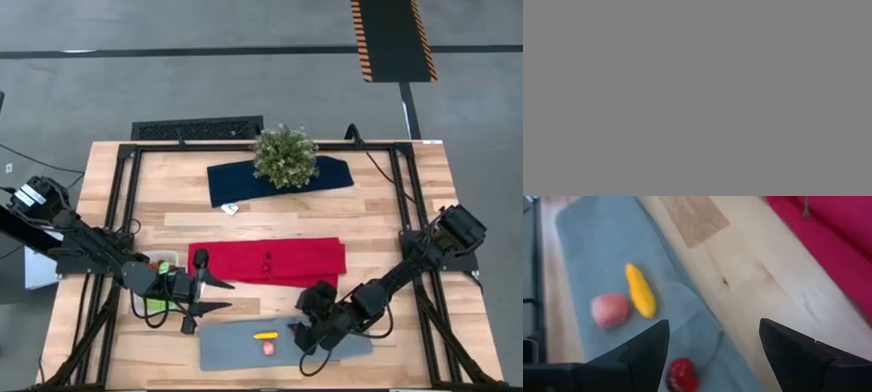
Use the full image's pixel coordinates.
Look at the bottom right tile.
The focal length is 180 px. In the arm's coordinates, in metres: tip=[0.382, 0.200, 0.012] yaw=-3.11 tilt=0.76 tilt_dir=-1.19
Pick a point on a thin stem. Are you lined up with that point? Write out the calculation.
Thin stem: pixel (715, 352)
Spot straight below the gripper: (721, 329)
Error right in the picture: about -0.005 m
Error up in the picture: about -0.016 m
Picture right, in the arm's axes = (cos(yaw), sin(yaw)) = (cos(-3.11), sin(-3.11)) = (-1.000, -0.032)
Picture up, in the arm's axes = (-sin(yaw), cos(yaw)) = (0.032, -1.000)
Move = error right * picture right + error up * picture up = -0.005 * (-1.000, -0.032) + (-0.016) * (0.032, -1.000) = (0.004, 0.016) m
New position = tip + move = (0.382, 0.200) + (0.004, 0.016) = (0.386, 0.216) m
Distance to move = sqrt(0.004^2 + 0.016^2) = 0.016 m
Lined up (within 0.02 m)? 0.016 < 0.02, so yes
